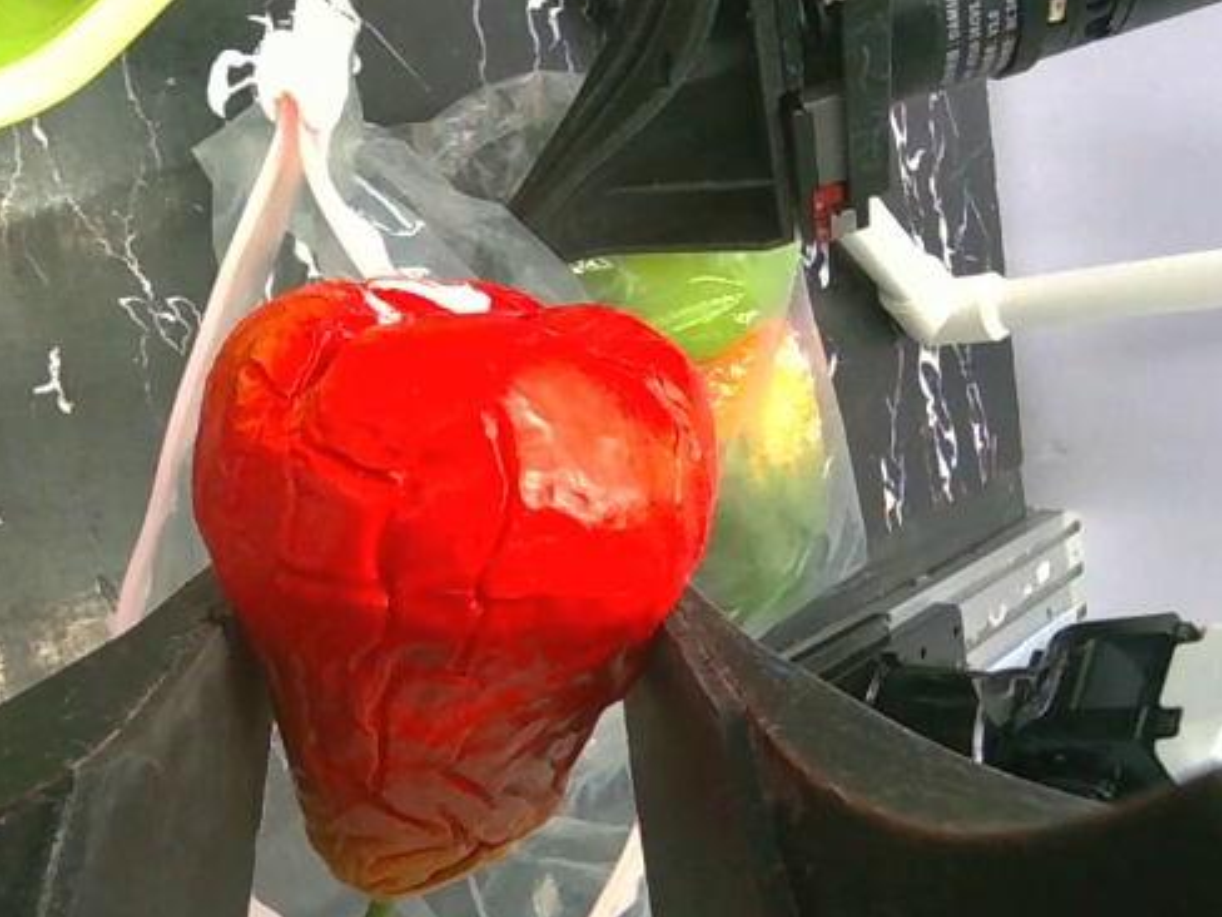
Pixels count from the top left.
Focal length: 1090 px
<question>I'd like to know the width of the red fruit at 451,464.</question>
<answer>5.3 cm</answer>
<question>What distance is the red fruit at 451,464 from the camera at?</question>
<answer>10.3 cm</answer>
